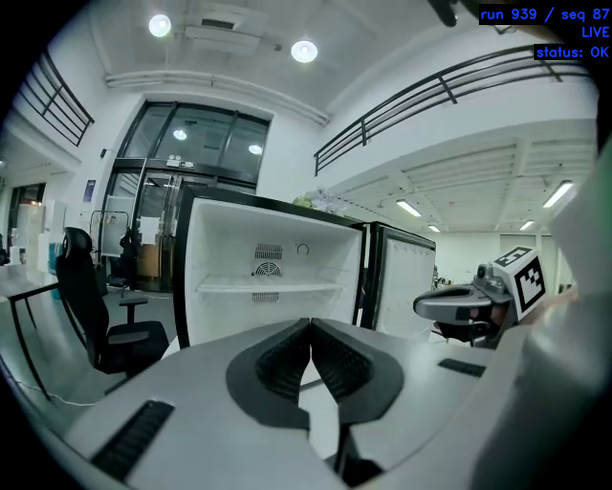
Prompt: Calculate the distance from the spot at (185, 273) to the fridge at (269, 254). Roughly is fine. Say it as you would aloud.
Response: twenty-eight centimetres

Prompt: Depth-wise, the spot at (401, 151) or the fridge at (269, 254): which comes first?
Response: the fridge at (269, 254)

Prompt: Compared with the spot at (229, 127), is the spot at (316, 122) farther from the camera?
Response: yes

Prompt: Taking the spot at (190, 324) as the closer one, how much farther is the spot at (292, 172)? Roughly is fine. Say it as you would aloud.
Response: three hundred eight centimetres

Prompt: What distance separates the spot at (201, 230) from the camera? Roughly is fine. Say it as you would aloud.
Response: twenty-three centimetres

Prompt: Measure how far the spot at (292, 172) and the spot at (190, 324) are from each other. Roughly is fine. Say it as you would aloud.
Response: three hundred sixty-four centimetres

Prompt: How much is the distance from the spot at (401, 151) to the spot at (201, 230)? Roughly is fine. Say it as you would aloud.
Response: two hundred seventeen centimetres

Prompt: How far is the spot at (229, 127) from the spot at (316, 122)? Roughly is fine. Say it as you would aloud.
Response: two hundred forty-one centimetres

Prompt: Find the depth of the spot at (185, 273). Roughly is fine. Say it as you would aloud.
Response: nineteen centimetres

